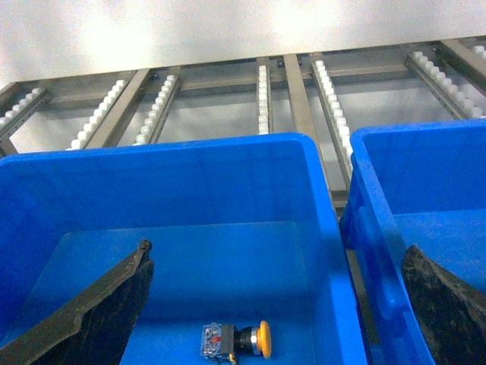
The off-center distance of the blue box at 323,228 from the gripper centerline is 6 centimeters right.
You point straight at the yellow button at 237,340 after moving 2 centimeters left and 25 centimeters down.
In the gripper's forward direction, the gap from the tips to the yellow button at 237,340 measures 14 centimeters.
In the pointing direction, the distance still to close between the jaws and the blue box at 323,228 is 15 centimeters.
